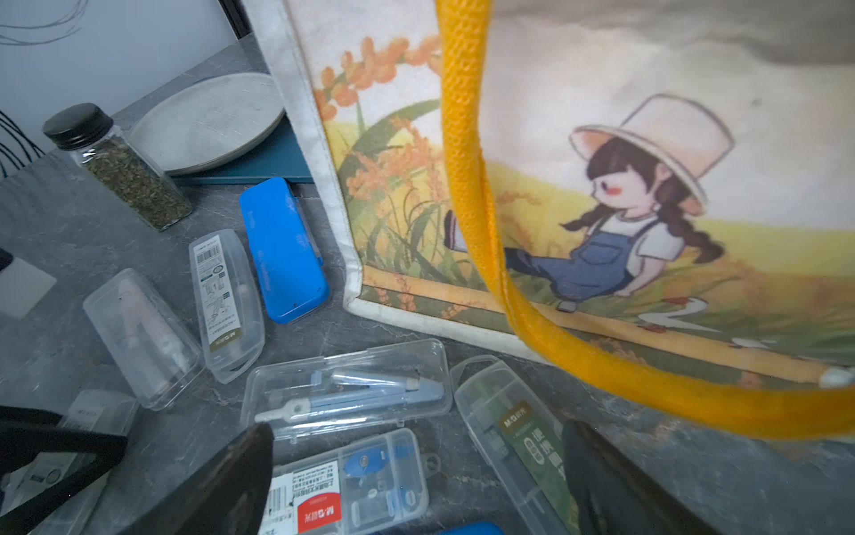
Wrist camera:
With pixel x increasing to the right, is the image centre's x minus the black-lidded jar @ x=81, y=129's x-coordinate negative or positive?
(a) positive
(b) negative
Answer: a
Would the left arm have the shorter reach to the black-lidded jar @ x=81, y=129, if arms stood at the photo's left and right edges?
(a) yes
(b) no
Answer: a
